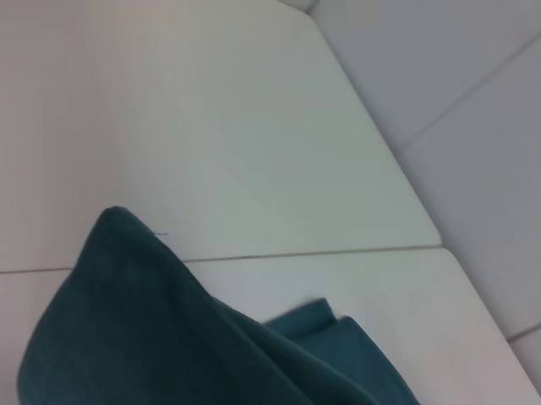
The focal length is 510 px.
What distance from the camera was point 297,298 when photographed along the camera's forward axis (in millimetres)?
563

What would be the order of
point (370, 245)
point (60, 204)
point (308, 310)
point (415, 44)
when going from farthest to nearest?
point (415, 44)
point (370, 245)
point (308, 310)
point (60, 204)

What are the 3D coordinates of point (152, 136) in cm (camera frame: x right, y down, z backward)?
(-12.4, -7.6, -57.0)

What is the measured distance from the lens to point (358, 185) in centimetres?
80.2

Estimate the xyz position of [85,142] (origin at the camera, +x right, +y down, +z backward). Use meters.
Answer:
(-0.174, -0.062, -0.505)

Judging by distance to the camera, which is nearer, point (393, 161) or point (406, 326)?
point (406, 326)

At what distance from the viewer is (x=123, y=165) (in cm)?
51.7

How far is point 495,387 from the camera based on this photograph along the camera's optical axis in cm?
70.4

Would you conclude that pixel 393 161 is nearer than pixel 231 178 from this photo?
No

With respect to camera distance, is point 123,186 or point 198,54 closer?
point 123,186

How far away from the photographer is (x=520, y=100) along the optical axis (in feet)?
2.57

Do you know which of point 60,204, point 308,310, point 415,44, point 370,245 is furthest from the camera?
point 415,44

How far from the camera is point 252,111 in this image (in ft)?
2.40

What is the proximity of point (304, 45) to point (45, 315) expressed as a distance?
2.515ft

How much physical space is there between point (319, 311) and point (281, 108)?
13.79 inches

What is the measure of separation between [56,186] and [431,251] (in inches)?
23.06

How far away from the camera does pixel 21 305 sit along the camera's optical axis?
376 mm

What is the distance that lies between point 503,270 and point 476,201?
0.12 m

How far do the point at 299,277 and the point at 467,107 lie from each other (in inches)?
18.07

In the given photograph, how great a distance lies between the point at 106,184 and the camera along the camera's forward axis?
490mm

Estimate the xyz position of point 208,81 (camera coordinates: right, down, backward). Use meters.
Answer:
(-0.077, -0.170, -0.708)

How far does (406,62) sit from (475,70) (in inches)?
5.27

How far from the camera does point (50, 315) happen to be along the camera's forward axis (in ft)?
1.25
